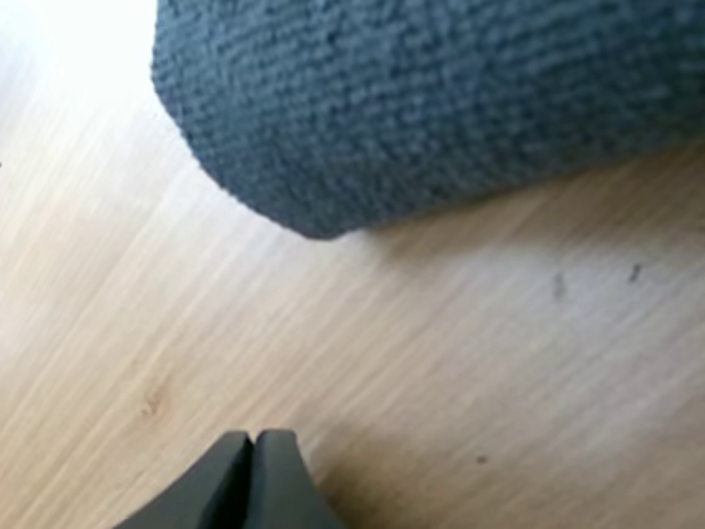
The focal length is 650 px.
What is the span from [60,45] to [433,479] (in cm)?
17.8

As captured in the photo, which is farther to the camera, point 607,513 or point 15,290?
point 15,290

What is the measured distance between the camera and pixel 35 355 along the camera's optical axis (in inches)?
7.17

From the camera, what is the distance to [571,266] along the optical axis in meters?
0.09

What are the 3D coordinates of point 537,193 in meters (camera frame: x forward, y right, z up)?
(0.093, 0.026, 0.010)

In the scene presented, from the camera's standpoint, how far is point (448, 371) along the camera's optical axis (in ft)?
0.32

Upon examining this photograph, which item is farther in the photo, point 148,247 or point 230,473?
point 148,247

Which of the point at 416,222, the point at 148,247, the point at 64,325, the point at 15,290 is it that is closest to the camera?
the point at 416,222

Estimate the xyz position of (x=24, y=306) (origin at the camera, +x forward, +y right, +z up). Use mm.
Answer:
(191, -99, -13)

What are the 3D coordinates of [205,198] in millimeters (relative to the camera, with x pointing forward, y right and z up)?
(142, -32, 14)

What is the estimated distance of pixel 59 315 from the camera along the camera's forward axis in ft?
0.58

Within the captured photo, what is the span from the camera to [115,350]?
15.6cm

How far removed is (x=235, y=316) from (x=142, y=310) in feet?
0.11

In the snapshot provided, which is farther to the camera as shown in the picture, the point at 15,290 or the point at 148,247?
the point at 15,290

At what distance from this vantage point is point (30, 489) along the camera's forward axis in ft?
0.57

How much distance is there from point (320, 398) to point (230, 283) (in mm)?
34

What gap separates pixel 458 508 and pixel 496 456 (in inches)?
0.40

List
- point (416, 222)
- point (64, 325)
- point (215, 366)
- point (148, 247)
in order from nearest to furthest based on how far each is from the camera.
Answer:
point (416, 222) < point (215, 366) < point (148, 247) < point (64, 325)

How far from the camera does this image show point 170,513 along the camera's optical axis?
0.259ft

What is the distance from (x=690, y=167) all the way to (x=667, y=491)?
0.130 ft

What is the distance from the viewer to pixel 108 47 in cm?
17.9

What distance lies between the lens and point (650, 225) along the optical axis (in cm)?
8.3

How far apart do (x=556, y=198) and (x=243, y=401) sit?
0.230 ft
